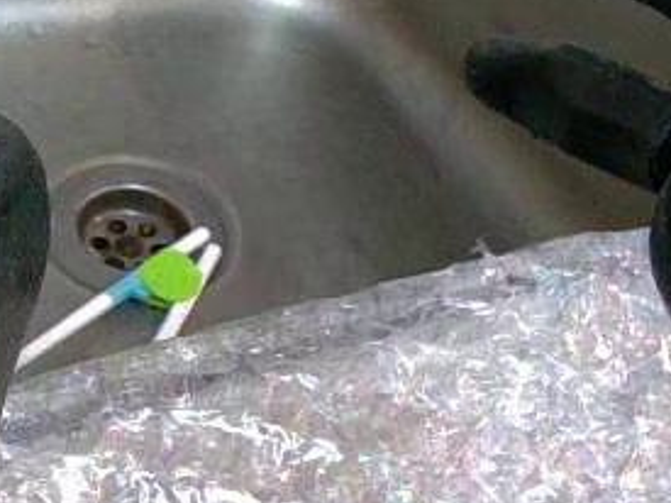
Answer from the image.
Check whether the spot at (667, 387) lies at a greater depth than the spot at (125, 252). Nope.
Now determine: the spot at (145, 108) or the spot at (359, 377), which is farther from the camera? The spot at (145, 108).
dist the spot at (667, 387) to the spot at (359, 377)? 59 mm.
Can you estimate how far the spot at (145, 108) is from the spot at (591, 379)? 347 mm.
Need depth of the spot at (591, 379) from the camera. 179 mm.
